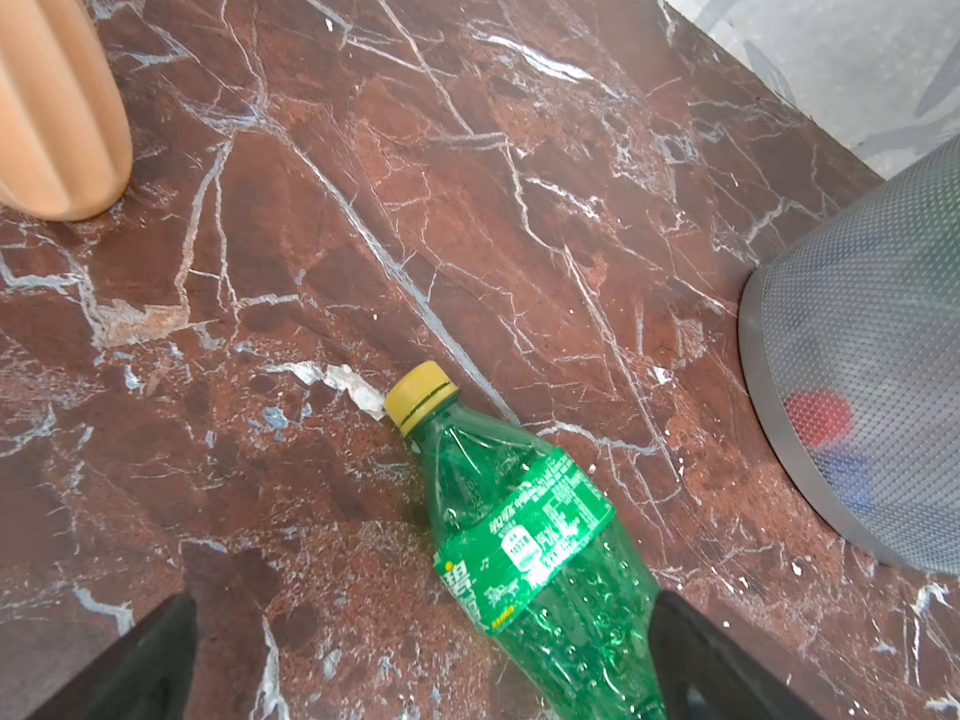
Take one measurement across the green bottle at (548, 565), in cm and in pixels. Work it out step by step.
True size ≈ 6.6 cm
Edges: (478, 627), (614, 509)
Size in pixels = sqrt((614 - 478)^2 + (627 - 509)^2) = 180 px
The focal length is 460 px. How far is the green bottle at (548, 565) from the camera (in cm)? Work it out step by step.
Depth = focal length * true size / size in pixels = 460 * 6.6 / 180 = 16.9 cm
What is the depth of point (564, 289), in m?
0.27
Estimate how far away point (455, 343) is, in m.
0.23
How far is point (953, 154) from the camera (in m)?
0.21
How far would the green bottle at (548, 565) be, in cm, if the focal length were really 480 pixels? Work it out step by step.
Depth = focal length * true size / size in pixels = 480 * 6.6 / 180 = 17.6 cm
